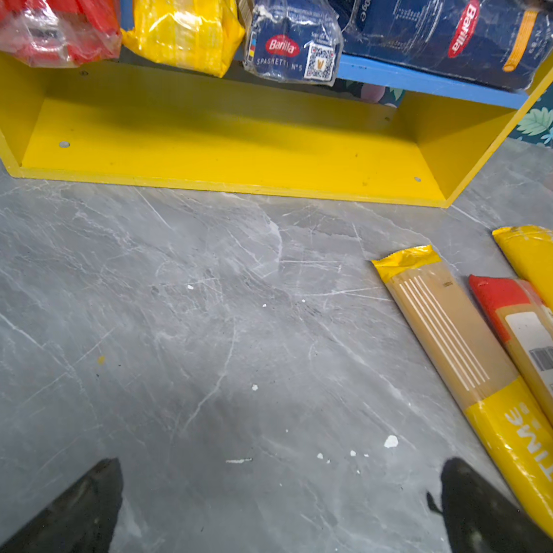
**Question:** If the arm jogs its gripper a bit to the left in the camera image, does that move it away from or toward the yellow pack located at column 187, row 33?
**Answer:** toward

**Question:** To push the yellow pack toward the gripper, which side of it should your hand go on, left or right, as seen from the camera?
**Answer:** left

